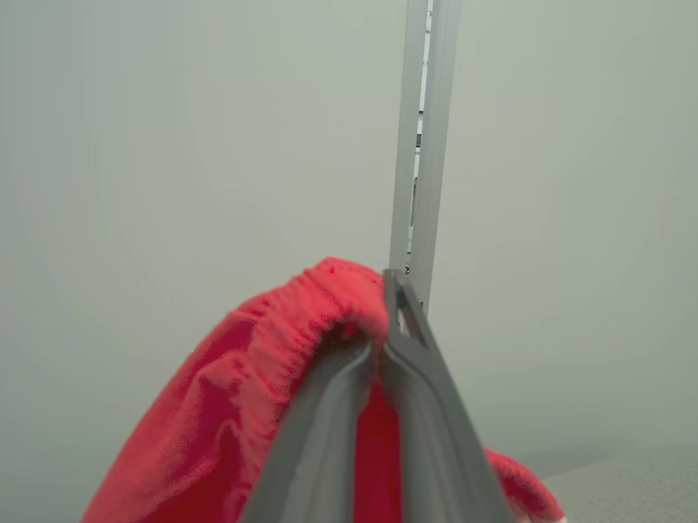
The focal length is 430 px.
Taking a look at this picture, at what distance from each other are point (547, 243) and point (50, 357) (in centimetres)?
57.0

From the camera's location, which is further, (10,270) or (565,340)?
(565,340)

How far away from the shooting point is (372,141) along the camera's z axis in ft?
1.443

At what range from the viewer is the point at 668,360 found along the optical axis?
64.8cm

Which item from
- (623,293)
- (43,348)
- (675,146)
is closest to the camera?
(43,348)

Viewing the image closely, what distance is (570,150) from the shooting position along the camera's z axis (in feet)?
1.586

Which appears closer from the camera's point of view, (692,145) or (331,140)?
(331,140)

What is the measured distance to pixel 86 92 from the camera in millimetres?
378

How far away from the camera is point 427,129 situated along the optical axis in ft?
1.472

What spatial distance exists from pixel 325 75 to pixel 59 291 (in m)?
0.335

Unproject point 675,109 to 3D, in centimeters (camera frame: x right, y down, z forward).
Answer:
(39.3, -18.3, 49.5)

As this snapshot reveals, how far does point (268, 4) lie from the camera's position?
38.4 cm

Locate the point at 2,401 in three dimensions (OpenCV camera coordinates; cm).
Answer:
(-36.3, 14.7, 44.7)

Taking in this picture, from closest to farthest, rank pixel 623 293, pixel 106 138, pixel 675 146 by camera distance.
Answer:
1. pixel 106 138
2. pixel 675 146
3. pixel 623 293

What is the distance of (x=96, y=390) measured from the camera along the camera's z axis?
1.520 feet

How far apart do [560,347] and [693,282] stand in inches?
8.89

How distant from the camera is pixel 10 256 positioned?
40.6 cm

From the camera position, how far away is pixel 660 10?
1.480 ft

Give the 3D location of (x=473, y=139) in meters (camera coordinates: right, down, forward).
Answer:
(0.135, -0.131, 0.460)

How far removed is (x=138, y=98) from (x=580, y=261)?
0.536 meters

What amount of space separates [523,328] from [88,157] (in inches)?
21.20

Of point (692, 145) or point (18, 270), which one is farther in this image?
point (692, 145)

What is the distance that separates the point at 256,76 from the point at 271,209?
4.97 inches
